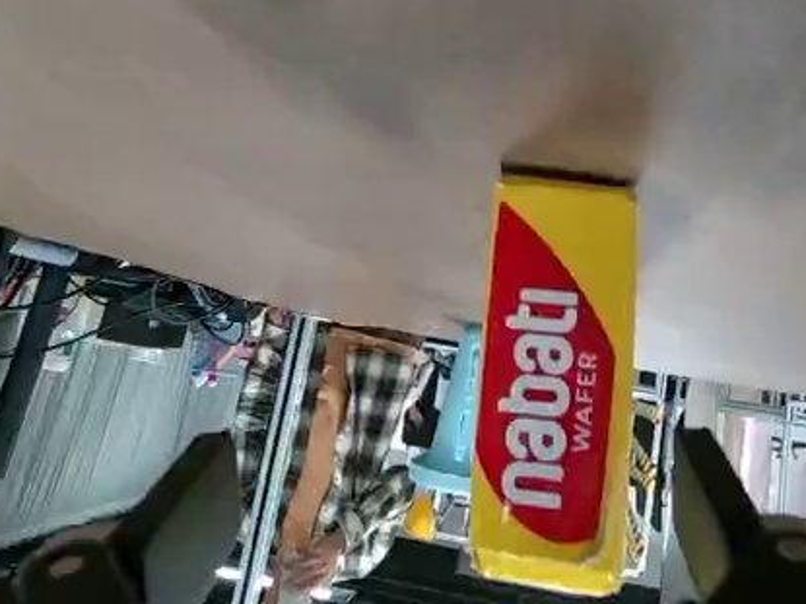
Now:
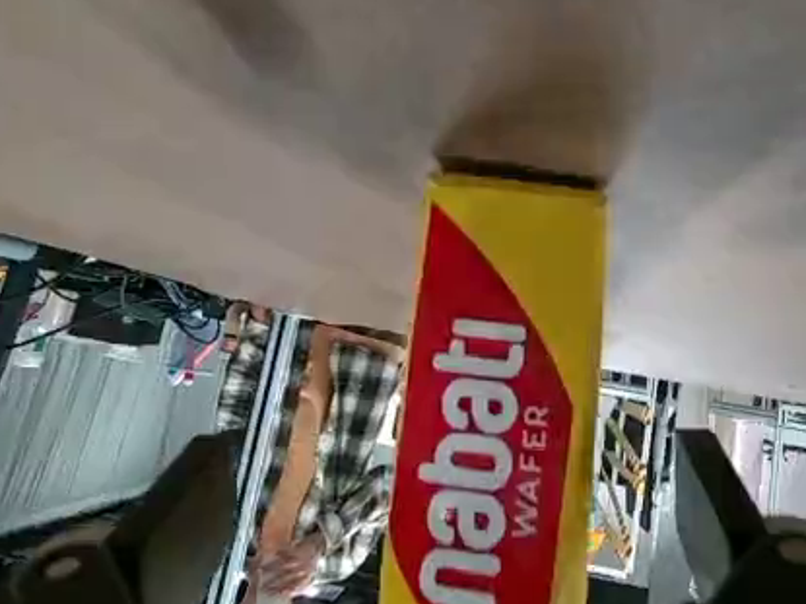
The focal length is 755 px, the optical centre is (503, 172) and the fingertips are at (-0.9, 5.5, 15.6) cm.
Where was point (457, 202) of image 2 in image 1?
[519, 198]
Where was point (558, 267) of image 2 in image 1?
[601, 246]
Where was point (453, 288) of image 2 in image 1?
[519, 264]
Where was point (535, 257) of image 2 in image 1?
[582, 239]
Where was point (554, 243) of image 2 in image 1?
[597, 229]
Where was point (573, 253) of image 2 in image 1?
[613, 235]
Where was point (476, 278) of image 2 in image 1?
[537, 257]
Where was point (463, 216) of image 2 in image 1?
[524, 208]
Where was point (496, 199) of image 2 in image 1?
[549, 194]
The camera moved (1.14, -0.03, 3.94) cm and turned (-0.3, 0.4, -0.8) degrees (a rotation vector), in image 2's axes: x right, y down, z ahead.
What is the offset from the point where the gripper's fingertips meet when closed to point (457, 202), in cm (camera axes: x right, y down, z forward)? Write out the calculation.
In image 1: (519, 198)
Lens distortion: small
With the camera's turn undone = (519, 198) rotated by (0.3, -0.4, 0.8) degrees = (513, 194)
Disparity in x = 513 - 457 = 56 px
Pixels from centre = 513 - 503 = 10 px
Depth = (focal length * move right - pixels from centre * move ahead) / disparity = (755 * 1.14 - 10 * 3.94) / 56 = (860.7 - 39.4) / 56 = 821.3 / 56 = 14.7 cm
Right of the camera = (x - centre x) * depth / focal length = (457 - 503) * 14.7 / 755 = -0.9 cm
Down from the camera = (y - centre y) * depth / focal length = (202 - 172) * 14.7 / 755 = 0.6 cm
Offset = (right, down, depth) - fingertips = (-0.9, 0.6, 14.7) - (-0.9, 5.5, 15.6) = (0.0, -4.9, -0.9) cm
Is that point where the fingertips would close? no
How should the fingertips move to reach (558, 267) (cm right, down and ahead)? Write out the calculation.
In image 1: (601, 246)
Lens distortion: small
With the camera's turn undone = (601, 246) rotated by (0.3, -0.4, 0.8) degrees = (595, 243)
Disparity in x = 595 - 558 = 37 px
Pixels from centre = 595 - 503 = 92 px
Depth = (focal length * move right - pixels from centre * move ahead) / disparity = (755 * 1.14 - 92 * 3.94) / 37 = (860.7 - 362.48) / 37 = 498.22 / 37 = 13.5 cm
Right of the camera = (x - centre x) * depth / focal length = (558 - 503) * 13.5 / 755 = 1.0 cm
Down from the camera = (y - centre y) * depth / focal length = (267 - 172) * 13.5 / 755 = 1.7 cm
Offset = (right, down, depth) - fingertips = (1.0, 1.7, 13.5) - (-0.9, 5.5, 15.6) = (1.9, -3.8, -2.1) cm
Is that point where the fingertips would close? no
